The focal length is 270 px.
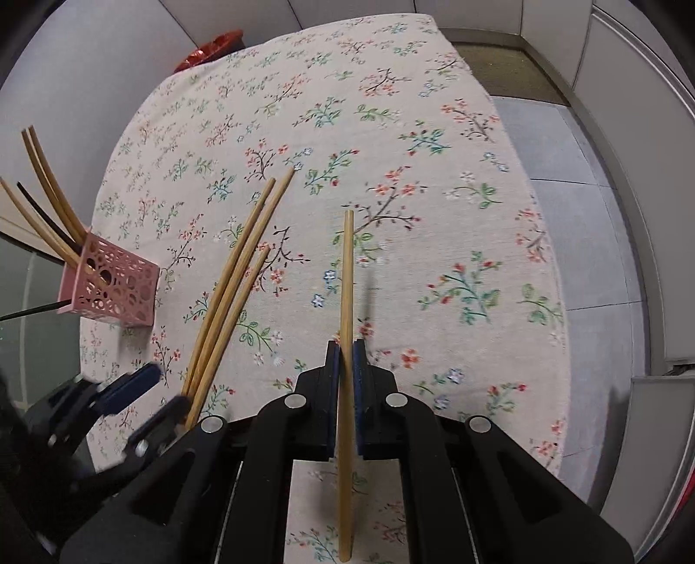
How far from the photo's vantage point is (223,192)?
233 mm

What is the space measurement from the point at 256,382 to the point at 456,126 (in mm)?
253

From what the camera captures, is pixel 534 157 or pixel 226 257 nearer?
pixel 226 257

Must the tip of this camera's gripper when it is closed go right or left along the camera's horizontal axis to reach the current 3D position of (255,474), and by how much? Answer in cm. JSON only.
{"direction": "left", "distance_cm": 2.2}

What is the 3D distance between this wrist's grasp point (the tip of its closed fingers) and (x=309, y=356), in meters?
0.05

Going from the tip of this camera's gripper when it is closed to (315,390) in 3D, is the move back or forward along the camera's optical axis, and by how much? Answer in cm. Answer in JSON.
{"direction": "back", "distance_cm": 4.4}

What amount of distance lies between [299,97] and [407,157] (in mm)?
157

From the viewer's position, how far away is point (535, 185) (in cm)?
44.9

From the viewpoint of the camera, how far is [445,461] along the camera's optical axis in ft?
0.16

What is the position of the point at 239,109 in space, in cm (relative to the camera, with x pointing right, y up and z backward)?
(-13.6, 22.1, -26.7)

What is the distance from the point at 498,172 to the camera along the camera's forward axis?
0.533 feet

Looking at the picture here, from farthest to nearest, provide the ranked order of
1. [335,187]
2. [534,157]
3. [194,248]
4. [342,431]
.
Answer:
[534,157] → [194,248] → [335,187] → [342,431]

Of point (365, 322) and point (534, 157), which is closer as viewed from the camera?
point (365, 322)

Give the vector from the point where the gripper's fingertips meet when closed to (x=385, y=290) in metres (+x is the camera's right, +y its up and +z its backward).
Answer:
(0.023, 0.032, -0.036)

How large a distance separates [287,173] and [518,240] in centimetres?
18.6

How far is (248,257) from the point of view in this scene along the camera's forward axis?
19.8 cm

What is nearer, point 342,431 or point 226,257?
point 342,431

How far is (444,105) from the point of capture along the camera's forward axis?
0.627 feet

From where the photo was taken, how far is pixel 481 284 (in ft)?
0.49

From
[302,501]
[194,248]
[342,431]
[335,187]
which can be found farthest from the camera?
[194,248]

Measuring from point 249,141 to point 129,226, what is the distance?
0.22 m

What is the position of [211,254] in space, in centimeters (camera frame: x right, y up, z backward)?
(-12.1, 2.6, -21.6)

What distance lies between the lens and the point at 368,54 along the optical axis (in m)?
0.24

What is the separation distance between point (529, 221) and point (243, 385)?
231 millimetres

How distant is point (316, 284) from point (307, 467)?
0.13 metres

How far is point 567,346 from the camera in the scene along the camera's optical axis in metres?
0.12

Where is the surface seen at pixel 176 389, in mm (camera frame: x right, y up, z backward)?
(-154, -96, -191)
